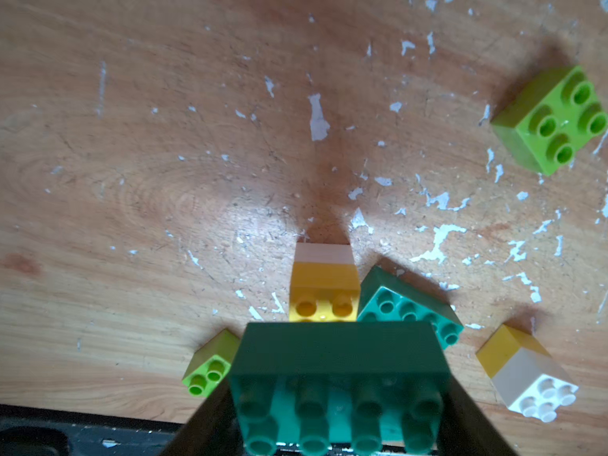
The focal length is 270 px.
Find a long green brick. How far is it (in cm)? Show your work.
Pixel: (328, 383)
Endpoints: (231, 390), (445, 389)
Span in the image = sqrt((445 - 231)**2 + (390 - 389)**2) = 214 px
True span ~ 5.9 cm
Distance = focal length * true span / span in the image = 270 * 5.9 / 214 = 7.4 cm
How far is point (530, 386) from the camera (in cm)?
15.9
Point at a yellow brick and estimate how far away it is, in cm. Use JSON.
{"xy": [510, 339], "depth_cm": 18.1}
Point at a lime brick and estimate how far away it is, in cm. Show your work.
Pixel: (554, 117)
Endpoints: (525, 87), (578, 149)
Span in the image = sqrt((578 - 525)**2 + (149 - 87)**2) = 82 px
True span ~ 3.6 cm
Distance = focal length * true span / span in the image = 270 * 3.6 / 82 = 11.9 cm
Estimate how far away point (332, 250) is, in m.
0.148
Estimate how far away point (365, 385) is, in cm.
7.2
